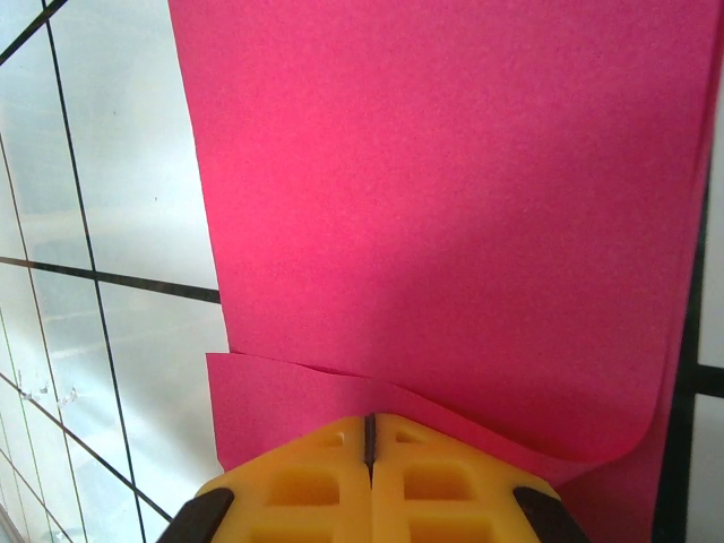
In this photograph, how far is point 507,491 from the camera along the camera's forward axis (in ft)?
0.202

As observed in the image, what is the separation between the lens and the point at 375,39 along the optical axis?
7.7 centimetres

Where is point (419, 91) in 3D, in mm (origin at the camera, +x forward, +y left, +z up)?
(74, -10, 31)

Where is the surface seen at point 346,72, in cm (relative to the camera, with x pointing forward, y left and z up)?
(8.2, 0.3, 3.8)

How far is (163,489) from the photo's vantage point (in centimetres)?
18.2

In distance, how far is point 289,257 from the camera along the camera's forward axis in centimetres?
10.2

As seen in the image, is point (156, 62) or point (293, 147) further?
point (156, 62)

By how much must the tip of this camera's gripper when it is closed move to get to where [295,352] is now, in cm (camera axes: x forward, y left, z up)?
(1.4, 1.8, 1.6)

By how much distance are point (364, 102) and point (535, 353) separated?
5.2 cm

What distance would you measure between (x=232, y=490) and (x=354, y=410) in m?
0.038

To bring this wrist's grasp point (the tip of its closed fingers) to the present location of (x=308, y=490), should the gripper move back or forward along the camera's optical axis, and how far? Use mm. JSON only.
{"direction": "back", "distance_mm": 21}

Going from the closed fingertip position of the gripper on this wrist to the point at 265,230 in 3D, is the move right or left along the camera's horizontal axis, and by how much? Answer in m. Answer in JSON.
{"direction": "left", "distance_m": 0.025}

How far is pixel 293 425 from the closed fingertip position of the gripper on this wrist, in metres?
0.027

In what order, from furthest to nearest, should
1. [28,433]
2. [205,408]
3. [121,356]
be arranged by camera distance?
[28,433] → [121,356] → [205,408]

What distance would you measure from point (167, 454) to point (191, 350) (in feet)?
0.189

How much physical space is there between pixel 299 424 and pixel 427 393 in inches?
1.59

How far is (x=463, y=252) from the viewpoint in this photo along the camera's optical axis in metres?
0.074

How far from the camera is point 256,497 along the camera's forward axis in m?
0.062

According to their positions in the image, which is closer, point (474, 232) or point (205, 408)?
point (474, 232)

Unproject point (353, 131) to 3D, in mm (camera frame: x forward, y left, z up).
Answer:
(84, 2, 27)

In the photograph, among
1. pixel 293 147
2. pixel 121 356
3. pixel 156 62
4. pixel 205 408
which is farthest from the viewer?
pixel 121 356

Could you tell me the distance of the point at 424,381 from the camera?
0.277 feet

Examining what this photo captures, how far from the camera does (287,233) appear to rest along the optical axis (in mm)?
101

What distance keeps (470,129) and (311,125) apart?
3.5 centimetres

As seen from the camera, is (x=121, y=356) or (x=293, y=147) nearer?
(x=293, y=147)

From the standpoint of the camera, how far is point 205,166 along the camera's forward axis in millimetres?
116

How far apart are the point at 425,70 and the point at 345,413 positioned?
70 millimetres
